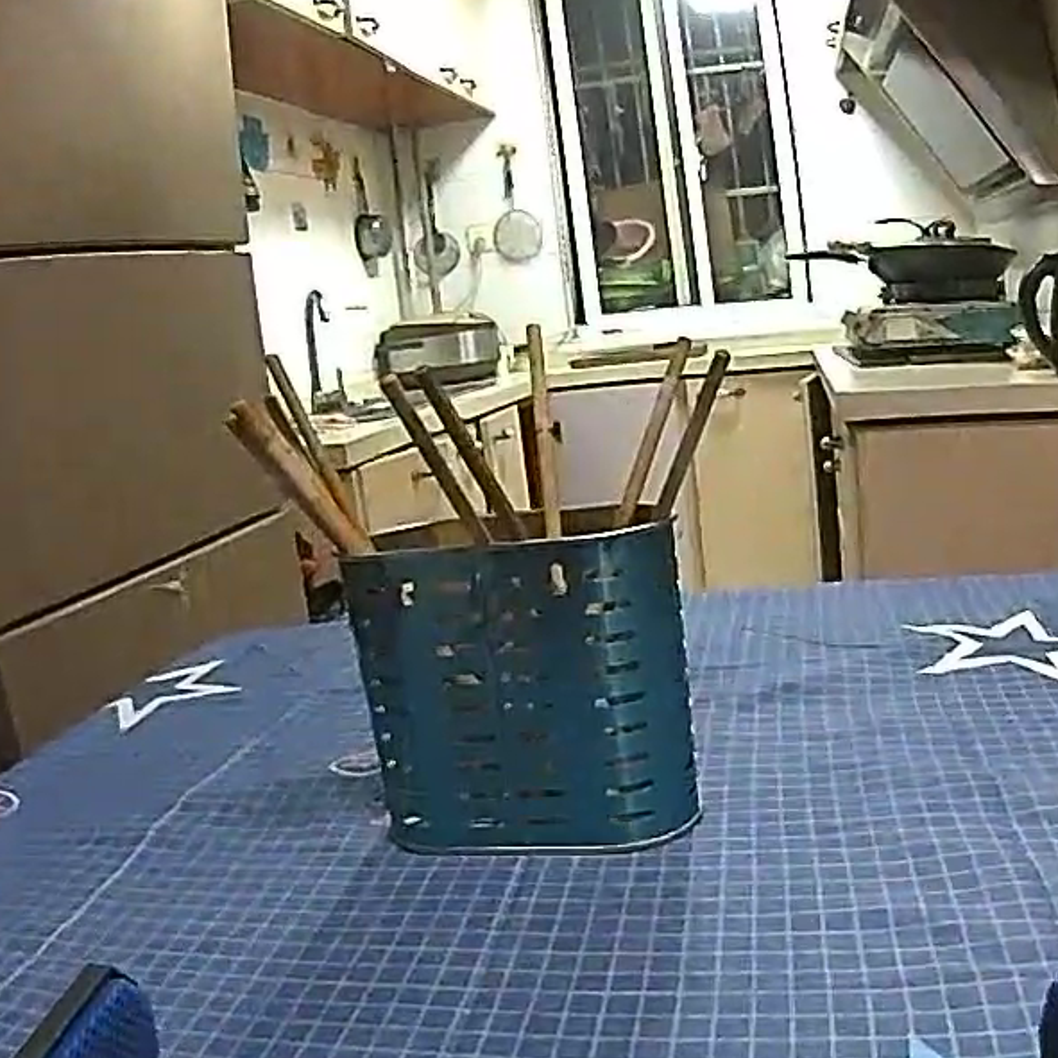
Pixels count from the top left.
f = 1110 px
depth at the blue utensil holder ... 46.6 centimeters
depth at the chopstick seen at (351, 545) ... 47.6 centimeters
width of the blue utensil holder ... 14.1 centimeters
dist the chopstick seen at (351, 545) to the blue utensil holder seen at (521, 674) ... 9.5 centimeters
